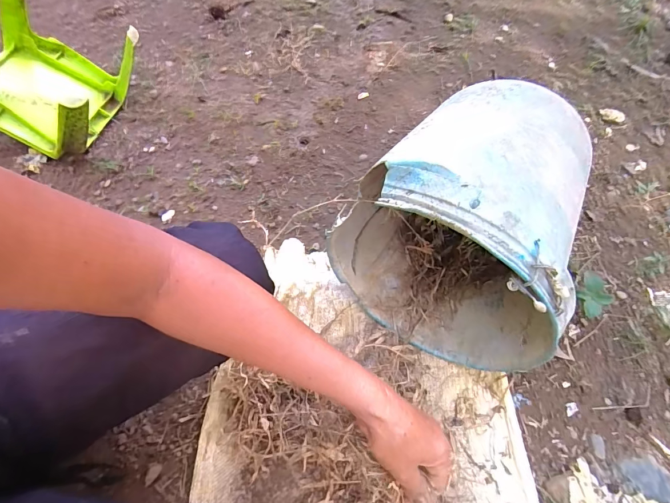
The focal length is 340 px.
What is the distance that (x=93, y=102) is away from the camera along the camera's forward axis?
80.1cm

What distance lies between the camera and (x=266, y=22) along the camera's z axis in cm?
97.0

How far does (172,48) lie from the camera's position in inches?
36.80

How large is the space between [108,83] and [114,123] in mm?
104

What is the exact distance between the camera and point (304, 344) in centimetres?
27.9

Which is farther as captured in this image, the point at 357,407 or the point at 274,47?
the point at 274,47

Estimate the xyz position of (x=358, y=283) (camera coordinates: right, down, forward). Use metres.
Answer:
(0.039, 0.052, 0.557)

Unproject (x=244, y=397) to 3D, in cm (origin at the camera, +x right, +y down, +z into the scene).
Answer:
(-12.6, 20.5, 48.0)

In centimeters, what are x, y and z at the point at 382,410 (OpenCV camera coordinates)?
(3.9, 13.2, 28.5)

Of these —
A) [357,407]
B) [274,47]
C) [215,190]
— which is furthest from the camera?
[274,47]

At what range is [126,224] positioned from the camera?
22.9 cm

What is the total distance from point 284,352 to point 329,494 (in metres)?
0.287

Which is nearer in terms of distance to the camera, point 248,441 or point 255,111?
point 248,441

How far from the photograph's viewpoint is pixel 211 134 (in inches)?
30.51

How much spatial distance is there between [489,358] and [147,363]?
0.423 m

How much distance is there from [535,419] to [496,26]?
0.993 metres

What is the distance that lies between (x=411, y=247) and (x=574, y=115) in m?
0.290

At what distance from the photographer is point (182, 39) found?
3.138 feet

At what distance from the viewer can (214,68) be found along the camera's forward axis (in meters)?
0.887

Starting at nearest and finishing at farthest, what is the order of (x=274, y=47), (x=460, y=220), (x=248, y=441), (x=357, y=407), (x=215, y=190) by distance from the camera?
(x=357, y=407), (x=460, y=220), (x=248, y=441), (x=215, y=190), (x=274, y=47)

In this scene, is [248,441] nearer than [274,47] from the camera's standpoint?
Yes

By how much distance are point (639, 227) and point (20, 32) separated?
131.3 centimetres

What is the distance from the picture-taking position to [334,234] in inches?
18.43
